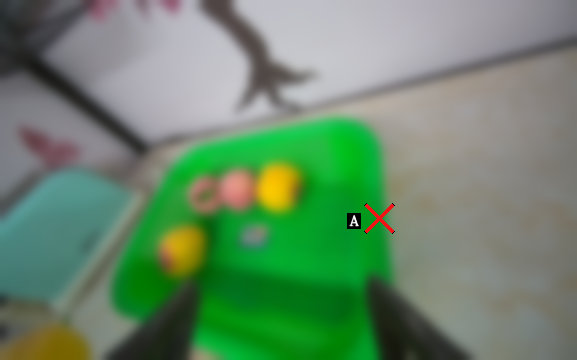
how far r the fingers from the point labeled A approx. 13.5 centimeters
